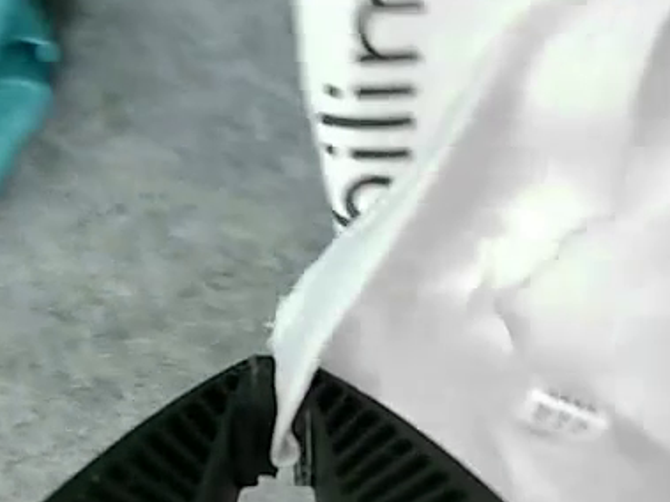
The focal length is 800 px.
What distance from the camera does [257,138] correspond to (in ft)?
0.627

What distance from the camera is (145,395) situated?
0.216 m

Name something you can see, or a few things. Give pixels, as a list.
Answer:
- white shirt (614,174)

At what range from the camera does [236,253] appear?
202 mm

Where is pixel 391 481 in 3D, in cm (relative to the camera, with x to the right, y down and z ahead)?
(0.7, 2.9, 10.1)

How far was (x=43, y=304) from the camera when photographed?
0.205 metres

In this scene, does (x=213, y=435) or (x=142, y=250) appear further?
(x=142, y=250)

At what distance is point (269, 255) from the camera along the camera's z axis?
0.202 m

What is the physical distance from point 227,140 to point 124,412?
0.082 m

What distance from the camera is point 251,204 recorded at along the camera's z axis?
0.646 feet

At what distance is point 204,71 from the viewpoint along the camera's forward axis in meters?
0.185

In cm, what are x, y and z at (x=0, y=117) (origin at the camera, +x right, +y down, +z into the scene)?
(-7.0, -2.8, 16.8)

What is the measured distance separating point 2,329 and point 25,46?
77 mm

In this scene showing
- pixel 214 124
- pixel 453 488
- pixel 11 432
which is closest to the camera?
pixel 453 488

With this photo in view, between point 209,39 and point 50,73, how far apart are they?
3.7 cm

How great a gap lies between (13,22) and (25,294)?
7.5 centimetres

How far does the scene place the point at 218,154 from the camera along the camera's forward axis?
0.192 m

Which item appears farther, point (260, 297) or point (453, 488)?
point (260, 297)
